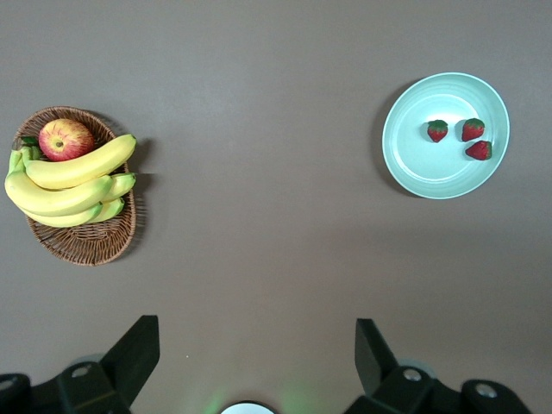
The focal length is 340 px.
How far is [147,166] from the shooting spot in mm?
591

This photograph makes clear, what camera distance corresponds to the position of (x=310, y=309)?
637 millimetres

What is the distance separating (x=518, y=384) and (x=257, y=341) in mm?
516

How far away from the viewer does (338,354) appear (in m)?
0.655

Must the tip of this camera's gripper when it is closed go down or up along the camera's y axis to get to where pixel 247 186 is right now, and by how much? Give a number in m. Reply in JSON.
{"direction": "up", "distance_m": 0.104}

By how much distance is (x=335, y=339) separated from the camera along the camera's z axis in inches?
25.51

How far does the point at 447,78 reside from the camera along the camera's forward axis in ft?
1.688

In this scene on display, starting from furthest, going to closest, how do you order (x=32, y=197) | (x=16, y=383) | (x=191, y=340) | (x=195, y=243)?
(x=191, y=340) > (x=195, y=243) > (x=32, y=197) > (x=16, y=383)

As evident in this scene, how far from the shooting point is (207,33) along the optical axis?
53.7cm

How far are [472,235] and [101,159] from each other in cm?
63.4

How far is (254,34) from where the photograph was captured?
1.751 ft

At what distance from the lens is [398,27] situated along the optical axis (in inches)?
20.51

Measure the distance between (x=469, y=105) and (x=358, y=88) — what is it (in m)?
0.181

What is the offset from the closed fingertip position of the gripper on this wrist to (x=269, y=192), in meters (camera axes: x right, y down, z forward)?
(-0.006, -0.094, 0.426)

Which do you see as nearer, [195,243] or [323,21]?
[323,21]

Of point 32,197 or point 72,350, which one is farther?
point 72,350

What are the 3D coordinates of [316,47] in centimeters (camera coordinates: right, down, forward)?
(6.0, -26.1, 53.4)

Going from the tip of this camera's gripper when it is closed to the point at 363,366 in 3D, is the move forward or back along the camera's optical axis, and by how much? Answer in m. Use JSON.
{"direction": "back", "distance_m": 0.030}

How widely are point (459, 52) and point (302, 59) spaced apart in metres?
0.248

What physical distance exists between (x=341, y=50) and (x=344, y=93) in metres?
0.067

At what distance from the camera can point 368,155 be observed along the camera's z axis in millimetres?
568

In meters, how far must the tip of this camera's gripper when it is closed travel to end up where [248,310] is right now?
0.500

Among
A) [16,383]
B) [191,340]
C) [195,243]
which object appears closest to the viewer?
[16,383]

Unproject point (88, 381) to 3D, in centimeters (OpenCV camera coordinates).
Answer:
(-5.7, 5.1, 9.9)

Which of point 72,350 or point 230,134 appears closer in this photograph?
point 230,134

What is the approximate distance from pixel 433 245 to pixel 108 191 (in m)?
0.560

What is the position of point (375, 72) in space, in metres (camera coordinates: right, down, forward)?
(0.156, -0.224, 0.537)
